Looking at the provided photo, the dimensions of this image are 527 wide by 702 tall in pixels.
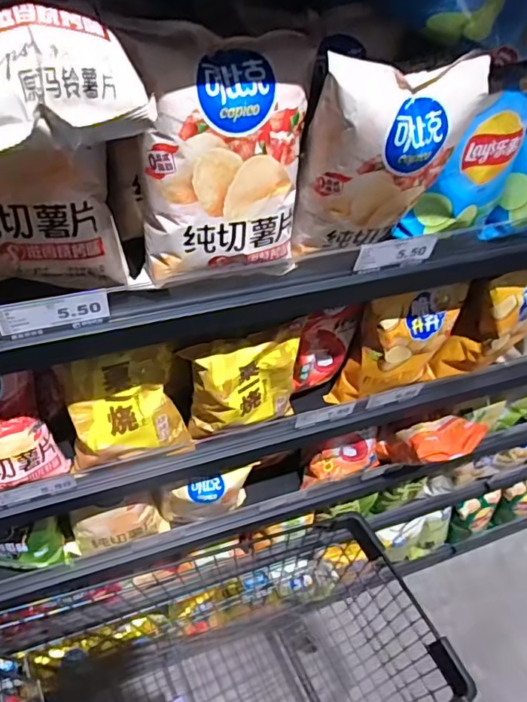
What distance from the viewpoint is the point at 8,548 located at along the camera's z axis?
729mm

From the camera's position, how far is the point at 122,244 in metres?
0.488

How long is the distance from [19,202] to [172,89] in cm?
15.1

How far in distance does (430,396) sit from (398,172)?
48.7 centimetres

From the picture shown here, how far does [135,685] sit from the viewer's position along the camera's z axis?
3.337ft

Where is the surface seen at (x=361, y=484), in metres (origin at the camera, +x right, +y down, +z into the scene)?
(0.186, 0.257, 0.992)

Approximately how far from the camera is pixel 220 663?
1.126m

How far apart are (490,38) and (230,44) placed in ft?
0.713

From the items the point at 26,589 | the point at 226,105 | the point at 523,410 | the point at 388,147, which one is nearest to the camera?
the point at 226,105

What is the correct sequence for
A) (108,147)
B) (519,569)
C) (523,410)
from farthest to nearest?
1. (519,569)
2. (523,410)
3. (108,147)

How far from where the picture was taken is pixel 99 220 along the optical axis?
0.443 m

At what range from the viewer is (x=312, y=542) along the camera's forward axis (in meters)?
1.135

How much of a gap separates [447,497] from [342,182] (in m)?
1.000

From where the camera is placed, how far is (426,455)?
2.777ft

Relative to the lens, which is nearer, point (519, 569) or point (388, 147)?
point (388, 147)

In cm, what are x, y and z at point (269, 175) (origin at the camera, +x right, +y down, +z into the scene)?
(0.4, -13.6, 41.7)

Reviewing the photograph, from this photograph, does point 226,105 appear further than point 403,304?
No

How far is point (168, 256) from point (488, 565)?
1603 millimetres

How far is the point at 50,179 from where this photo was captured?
0.405 m

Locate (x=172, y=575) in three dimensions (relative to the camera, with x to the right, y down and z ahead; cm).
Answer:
(-19.7, 48.8, 109.4)

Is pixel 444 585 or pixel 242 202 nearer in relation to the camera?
pixel 242 202

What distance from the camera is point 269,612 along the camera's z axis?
3.933 feet

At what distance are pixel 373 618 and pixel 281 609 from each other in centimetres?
33.3
